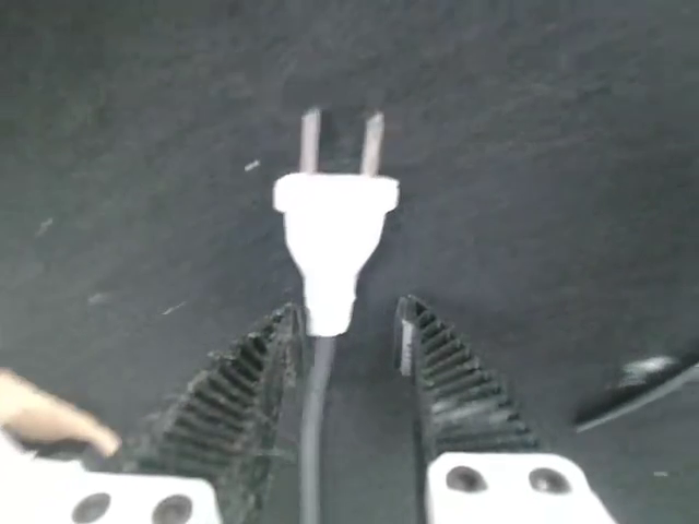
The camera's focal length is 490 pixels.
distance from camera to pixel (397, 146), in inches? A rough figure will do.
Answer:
Close to 4 in.
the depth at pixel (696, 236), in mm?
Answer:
Approximately 117 mm.
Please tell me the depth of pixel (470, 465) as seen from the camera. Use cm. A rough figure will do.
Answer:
I'd estimate 8 cm.
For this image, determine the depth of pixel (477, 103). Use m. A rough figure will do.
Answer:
0.10 m from the camera.
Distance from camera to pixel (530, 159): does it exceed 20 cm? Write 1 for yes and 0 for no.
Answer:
0
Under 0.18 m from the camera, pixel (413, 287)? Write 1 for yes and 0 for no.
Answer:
1
